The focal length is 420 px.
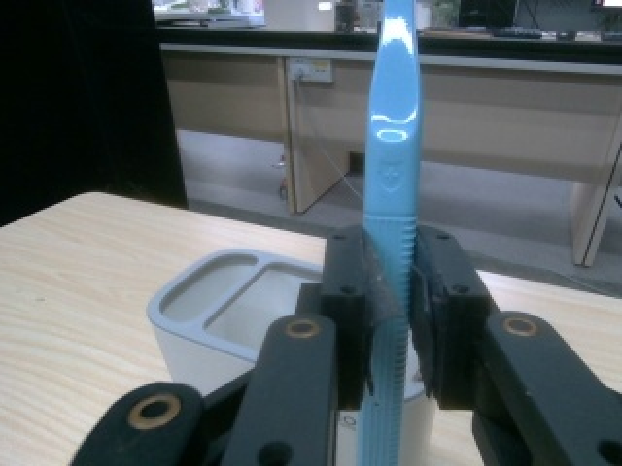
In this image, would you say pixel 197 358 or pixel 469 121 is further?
pixel 469 121

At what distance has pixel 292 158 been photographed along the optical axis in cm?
164.4

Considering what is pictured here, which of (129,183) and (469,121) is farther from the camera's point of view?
(129,183)

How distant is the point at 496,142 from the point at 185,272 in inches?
48.36

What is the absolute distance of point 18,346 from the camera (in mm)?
370

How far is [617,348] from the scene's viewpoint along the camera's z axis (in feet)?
1.029

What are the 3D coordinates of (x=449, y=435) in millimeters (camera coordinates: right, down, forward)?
(90, 131, 264)

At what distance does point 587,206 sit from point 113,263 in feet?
4.792

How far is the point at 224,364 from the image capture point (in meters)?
0.198

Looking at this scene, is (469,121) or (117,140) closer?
(469,121)

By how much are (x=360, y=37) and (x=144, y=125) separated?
2.464 ft

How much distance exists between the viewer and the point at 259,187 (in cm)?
203.6

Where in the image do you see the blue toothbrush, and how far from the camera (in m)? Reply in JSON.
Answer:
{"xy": [391, 146], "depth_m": 0.073}

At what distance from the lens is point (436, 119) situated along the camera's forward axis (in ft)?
4.210

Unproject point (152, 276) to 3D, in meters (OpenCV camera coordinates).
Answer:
(-0.159, 0.044, 0.443)

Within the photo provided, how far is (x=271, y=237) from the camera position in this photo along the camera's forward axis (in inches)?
19.31

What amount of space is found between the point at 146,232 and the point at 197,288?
1.004ft

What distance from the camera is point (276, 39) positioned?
1292mm
